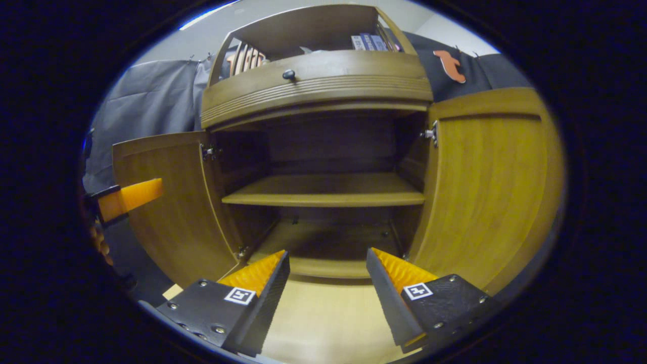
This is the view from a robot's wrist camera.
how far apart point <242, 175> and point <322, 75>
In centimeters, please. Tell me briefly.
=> 42.7 centimetres or so.
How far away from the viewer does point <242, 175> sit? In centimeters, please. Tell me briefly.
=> 50.2 centimetres, roughly.
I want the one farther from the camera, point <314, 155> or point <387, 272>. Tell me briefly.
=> Point <314, 155> sits farther back.
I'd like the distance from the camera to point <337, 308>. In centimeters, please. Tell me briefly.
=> 37.0 centimetres.
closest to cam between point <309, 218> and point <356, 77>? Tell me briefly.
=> point <356, 77>
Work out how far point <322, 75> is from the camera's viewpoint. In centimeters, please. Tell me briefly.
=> Estimated at 24.5 centimetres.
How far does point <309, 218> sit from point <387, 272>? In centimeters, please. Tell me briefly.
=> Looks like 68.2 centimetres.
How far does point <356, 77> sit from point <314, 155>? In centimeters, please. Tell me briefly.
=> The distance is about 42.5 centimetres.
